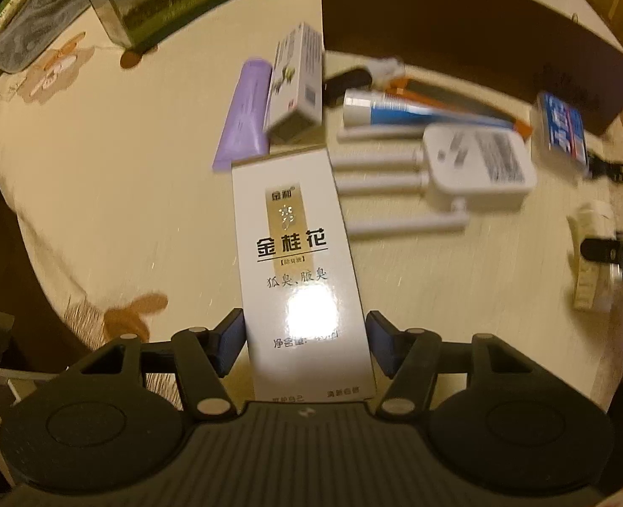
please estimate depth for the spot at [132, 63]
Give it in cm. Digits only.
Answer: 30.8
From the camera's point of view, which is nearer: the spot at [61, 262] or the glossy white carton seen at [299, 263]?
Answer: glossy white carton seen at [299, 263]
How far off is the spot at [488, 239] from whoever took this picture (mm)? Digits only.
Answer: 210
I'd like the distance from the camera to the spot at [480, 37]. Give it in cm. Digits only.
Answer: 20.5
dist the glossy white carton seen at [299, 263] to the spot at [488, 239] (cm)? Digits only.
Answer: 15.0
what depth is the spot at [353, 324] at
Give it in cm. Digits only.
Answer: 13.9
